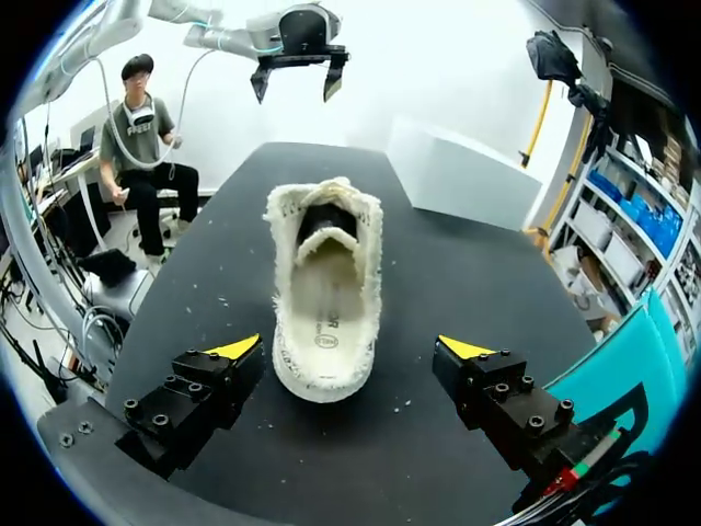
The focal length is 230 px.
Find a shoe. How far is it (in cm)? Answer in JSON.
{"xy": [302, 210], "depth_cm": 20.4}
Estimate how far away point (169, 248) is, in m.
1.215
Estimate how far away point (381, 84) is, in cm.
118.4
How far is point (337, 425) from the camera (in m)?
0.135
